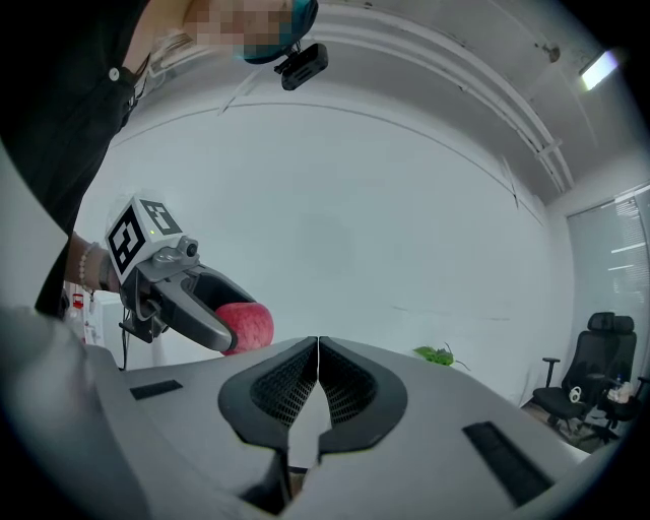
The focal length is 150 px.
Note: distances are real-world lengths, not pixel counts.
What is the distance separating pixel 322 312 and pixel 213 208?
0.67 metres

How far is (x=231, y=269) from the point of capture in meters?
0.57

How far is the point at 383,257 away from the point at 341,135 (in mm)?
697

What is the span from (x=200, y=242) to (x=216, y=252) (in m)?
0.11

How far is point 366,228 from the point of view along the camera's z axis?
0.63m

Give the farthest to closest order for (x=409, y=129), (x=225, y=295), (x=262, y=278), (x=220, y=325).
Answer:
(x=409, y=129) → (x=262, y=278) → (x=225, y=295) → (x=220, y=325)

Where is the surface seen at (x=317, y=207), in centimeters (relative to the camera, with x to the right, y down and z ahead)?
(-3.4, -21.9, 63.2)

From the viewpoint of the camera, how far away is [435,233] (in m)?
0.65

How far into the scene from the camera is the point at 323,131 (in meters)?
0.71

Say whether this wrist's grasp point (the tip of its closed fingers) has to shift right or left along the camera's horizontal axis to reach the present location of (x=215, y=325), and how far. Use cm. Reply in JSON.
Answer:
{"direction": "left", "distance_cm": 9.2}

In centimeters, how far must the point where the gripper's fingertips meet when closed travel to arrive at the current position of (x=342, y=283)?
49.0

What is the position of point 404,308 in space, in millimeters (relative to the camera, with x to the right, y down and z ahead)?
(335, 208, 589)

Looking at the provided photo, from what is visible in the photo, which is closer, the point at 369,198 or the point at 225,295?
the point at 225,295

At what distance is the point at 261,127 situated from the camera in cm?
69.1

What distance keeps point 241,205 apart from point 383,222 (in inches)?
25.01

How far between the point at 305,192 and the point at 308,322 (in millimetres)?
542

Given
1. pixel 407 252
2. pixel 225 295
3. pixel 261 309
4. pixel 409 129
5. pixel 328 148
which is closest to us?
pixel 261 309

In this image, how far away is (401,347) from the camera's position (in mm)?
563

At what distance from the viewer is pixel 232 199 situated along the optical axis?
2.019ft

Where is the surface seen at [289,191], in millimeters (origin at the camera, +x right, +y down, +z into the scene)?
(-157, -300, 637)

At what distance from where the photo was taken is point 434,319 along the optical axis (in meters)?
0.59

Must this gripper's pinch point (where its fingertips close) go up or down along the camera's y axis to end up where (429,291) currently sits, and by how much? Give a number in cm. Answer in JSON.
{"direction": "down", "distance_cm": 9.5}

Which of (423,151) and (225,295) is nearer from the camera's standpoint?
(225,295)

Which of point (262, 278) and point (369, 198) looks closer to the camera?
point (262, 278)

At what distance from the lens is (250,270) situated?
0.57 m

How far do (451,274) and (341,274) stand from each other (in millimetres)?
555

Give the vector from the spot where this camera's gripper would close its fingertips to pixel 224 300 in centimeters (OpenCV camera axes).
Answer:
(-13.4, 0.5, 8.3)
